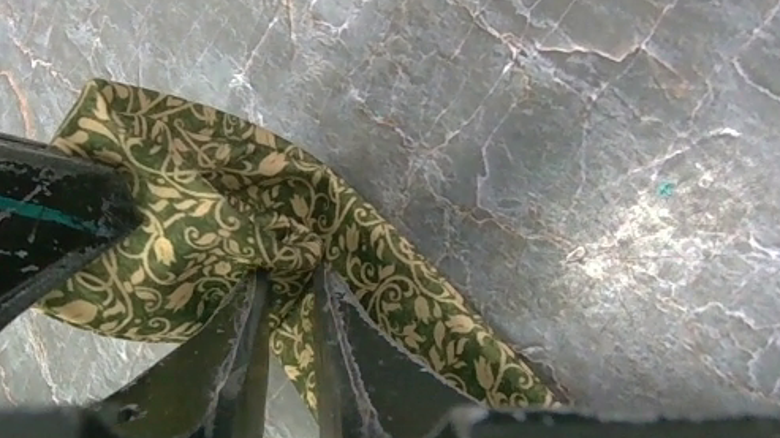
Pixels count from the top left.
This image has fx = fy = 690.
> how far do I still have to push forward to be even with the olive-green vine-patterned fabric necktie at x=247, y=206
6 mm
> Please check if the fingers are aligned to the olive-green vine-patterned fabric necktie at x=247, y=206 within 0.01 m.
No
